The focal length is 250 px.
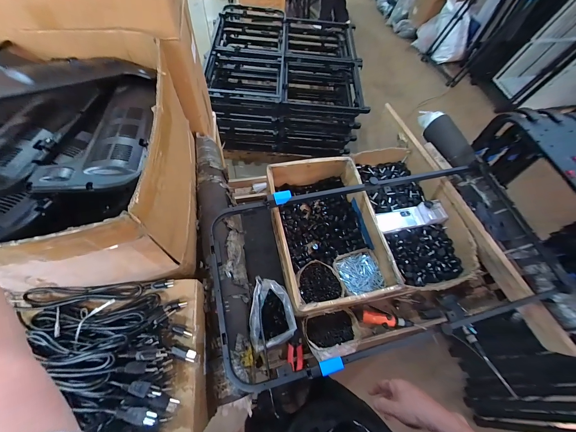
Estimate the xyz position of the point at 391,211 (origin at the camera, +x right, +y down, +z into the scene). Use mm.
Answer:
(433, -20, 1021)

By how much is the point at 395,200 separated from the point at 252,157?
124.6 cm

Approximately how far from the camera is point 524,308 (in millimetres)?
795

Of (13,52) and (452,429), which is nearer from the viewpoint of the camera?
(452,429)

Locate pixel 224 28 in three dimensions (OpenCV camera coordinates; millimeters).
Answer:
(-523, -1550, 2030)

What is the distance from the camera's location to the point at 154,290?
0.602 metres

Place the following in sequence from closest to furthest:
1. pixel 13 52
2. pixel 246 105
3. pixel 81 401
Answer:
pixel 81 401
pixel 13 52
pixel 246 105

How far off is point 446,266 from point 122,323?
3.406ft

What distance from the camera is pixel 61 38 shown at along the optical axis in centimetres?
61.4

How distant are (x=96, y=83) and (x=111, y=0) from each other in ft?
0.648

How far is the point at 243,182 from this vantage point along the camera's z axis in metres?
1.085

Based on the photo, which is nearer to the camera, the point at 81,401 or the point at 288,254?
the point at 81,401

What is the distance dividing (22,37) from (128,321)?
2.377 ft

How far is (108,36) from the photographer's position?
0.629 m

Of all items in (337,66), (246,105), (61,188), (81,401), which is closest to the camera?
(61,188)

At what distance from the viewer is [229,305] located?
0.660 meters

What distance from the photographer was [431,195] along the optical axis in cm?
105.7

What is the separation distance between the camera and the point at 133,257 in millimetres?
511

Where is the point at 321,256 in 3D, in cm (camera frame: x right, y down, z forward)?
(12.3, 15.1, 91.1)

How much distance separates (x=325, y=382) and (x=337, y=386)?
0.055 meters

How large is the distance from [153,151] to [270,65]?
62.27 inches

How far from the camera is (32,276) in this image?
49.1cm
